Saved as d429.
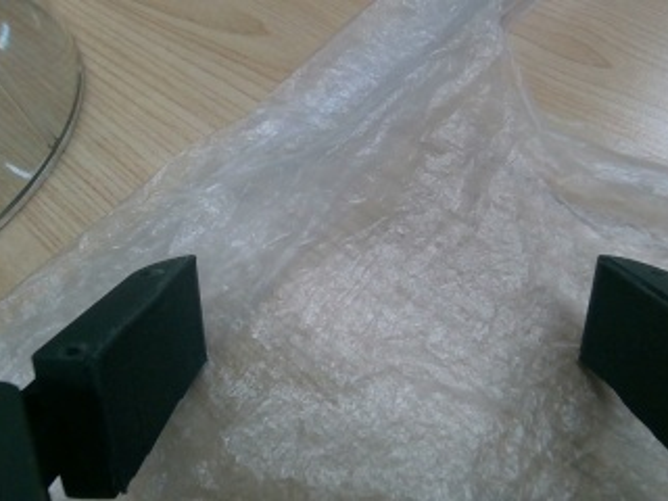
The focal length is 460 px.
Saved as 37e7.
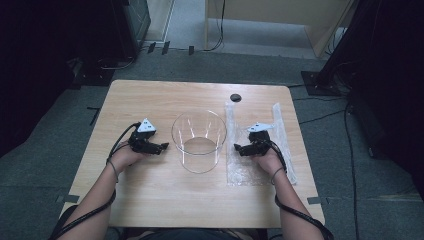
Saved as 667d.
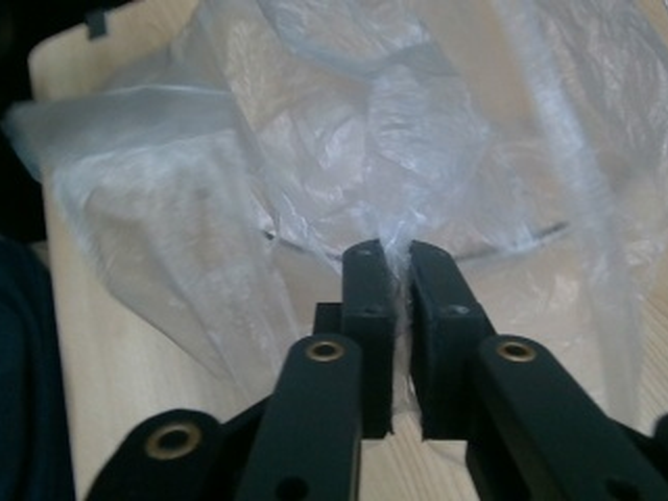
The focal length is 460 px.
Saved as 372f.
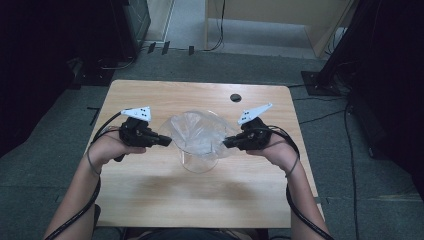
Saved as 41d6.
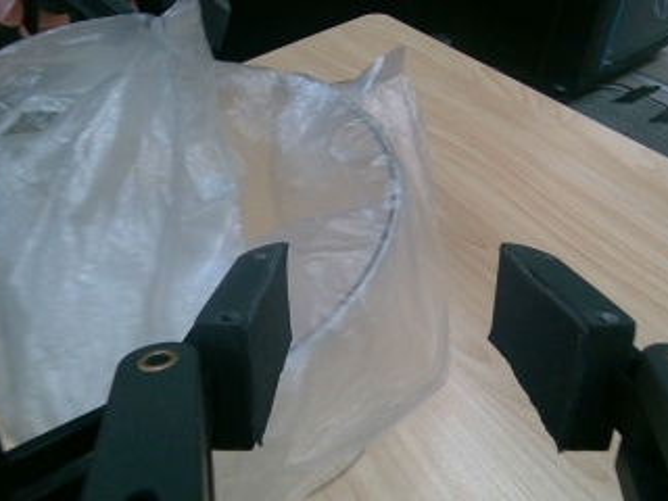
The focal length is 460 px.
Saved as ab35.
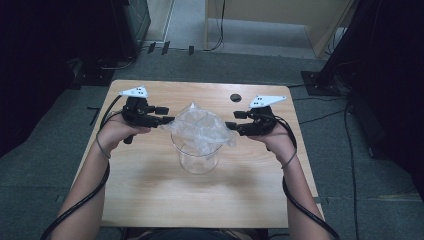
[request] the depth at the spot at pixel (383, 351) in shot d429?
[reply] 100 mm
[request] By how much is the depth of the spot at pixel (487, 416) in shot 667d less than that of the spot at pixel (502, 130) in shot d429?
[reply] 58 mm
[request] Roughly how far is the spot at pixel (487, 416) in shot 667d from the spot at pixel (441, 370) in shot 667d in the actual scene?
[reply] 11 mm
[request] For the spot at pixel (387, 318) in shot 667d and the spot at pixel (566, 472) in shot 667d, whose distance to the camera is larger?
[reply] the spot at pixel (387, 318) in shot 667d
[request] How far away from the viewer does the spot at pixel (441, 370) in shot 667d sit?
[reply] 77 mm
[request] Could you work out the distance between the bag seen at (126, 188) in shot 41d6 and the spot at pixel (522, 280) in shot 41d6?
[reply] 197 mm
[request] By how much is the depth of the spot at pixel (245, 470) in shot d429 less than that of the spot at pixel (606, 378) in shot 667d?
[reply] 135 mm
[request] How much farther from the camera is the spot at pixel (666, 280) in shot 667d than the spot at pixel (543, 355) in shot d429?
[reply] 148 mm
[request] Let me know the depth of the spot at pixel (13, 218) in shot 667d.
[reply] 471 mm
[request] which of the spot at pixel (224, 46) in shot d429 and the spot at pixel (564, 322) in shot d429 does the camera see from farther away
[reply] the spot at pixel (224, 46) in shot d429
